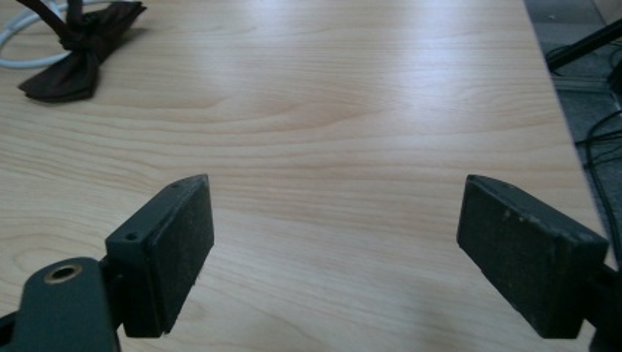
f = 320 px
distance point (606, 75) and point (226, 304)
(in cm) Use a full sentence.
The segment joining point (606, 75) and point (226, 304) has a length of 162.9 cm.
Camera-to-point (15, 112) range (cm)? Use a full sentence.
From the viewpoint of this photo, point (15, 112) is 23.4 cm away.
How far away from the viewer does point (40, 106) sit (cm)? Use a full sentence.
The distance from the camera to point (40, 106) comes out to 23.4 cm.
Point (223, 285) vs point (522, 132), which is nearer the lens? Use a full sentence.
Between point (223, 285) and point (522, 132), the one that comes first in depth is point (223, 285).
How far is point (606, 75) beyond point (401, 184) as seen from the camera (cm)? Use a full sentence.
Subtracting the depth of point (401, 184) from that of point (606, 75) gives 104.2 cm.
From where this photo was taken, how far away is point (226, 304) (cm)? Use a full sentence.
The distance from the camera to point (226, 304) is 12.7 cm.
